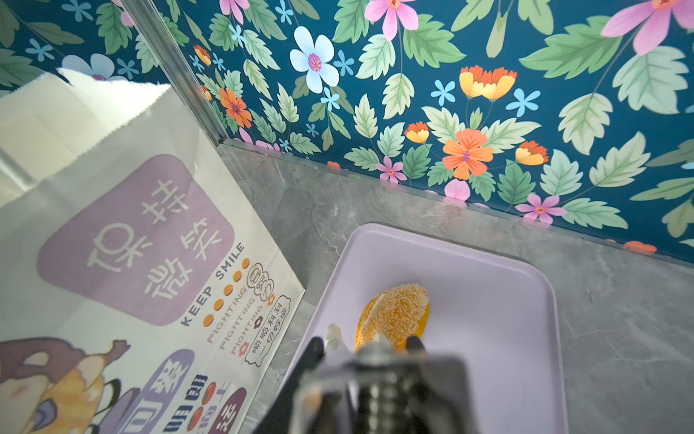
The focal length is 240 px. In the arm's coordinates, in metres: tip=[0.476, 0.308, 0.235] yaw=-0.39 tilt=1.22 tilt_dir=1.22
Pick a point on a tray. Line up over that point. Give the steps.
Tray: pixel (492, 317)
Spot straight below the gripper: (360, 348)
Error right in the picture ≈ 0.135 m
Error up in the picture ≈ 0.082 m
Picture right, in the arm's axes = (cos(yaw), sin(yaw)) = (cos(-0.39), sin(-0.39)) = (0.925, -0.380)
Picture up, in the arm's axes = (-sin(yaw), cos(yaw)) = (0.380, 0.925)
Move = error right × picture right + error up × picture up = 0.135 × (0.925, -0.380) + 0.082 × (0.380, 0.925) = (0.156, 0.025) m
New position = tip + move = (0.476, 0.308) + (0.156, 0.025) = (0.632, 0.333) m
Distance to move = √(0.156² + 0.025²) = 0.158 m
Lined up before the move (within 0.02 m)? 0.158 ≥ 0.02, so no
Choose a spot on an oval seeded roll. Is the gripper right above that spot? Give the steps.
Oval seeded roll: pixel (396, 314)
Spot straight below the gripper: (360, 348)
Error right in the picture ≈ 0.020 m
Error up in the picture ≈ 0.071 m
Picture right, in the arm's axes = (cos(yaw), sin(yaw)) = (cos(-0.39), sin(-0.39)) = (0.925, -0.380)
Picture up, in the arm's axes = (-sin(yaw), cos(yaw)) = (0.380, 0.925)
Move = error right × picture right + error up × picture up = 0.020 × (0.925, -0.380) + 0.071 × (0.380, 0.925) = (0.045, 0.058) m
New position = tip + move = (0.476, 0.308) + (0.045, 0.058) = (0.521, 0.366) m
Distance to move = √(0.045² + 0.058²) = 0.073 m
Lined up (within 0.02 m)? 0.073 ≥ 0.02, so no
